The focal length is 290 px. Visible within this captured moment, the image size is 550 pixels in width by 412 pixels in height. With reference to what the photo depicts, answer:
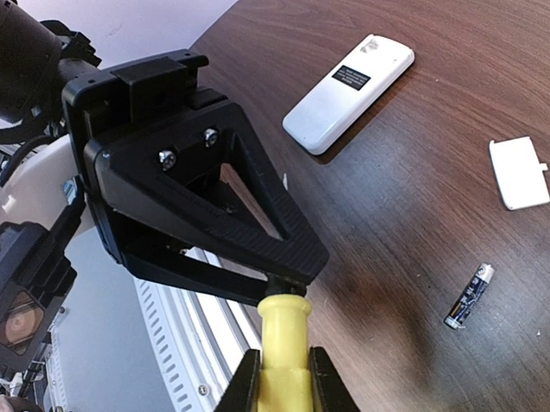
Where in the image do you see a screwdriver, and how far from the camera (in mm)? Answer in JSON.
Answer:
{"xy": [284, 331], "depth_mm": 86}

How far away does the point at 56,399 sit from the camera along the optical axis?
385mm

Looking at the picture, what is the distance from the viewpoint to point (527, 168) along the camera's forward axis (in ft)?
0.467

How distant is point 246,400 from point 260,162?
8.2 cm

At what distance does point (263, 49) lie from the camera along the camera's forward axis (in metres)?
0.360

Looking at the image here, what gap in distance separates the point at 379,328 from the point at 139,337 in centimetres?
26.5

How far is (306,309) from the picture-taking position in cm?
9.4

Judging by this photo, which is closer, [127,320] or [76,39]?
[76,39]

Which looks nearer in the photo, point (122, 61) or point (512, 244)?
point (512, 244)

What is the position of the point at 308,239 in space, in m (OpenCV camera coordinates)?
(0.012, 0.012, 0.102)

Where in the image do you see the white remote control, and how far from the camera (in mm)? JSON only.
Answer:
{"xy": [345, 85], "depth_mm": 233}

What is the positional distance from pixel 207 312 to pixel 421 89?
269mm

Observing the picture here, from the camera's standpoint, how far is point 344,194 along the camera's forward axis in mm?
219

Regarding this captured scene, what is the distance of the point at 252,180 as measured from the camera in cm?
11.3

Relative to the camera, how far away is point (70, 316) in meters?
0.426

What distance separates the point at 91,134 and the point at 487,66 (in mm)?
274

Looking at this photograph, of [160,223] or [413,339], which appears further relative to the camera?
[413,339]

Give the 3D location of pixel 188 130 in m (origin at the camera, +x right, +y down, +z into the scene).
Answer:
(-0.032, -0.028, 0.103)

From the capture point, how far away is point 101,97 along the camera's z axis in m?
0.085
